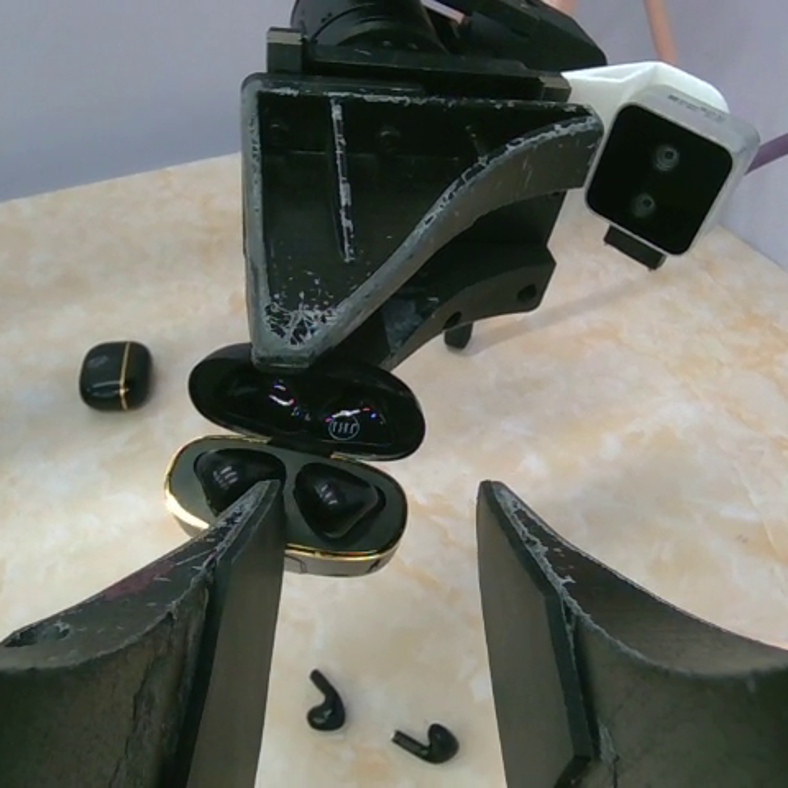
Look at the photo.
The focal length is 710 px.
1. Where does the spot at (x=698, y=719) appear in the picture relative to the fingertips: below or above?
below
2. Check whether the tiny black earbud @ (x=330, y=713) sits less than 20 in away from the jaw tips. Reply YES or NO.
YES
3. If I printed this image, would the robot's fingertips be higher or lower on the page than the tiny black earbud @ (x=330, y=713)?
higher
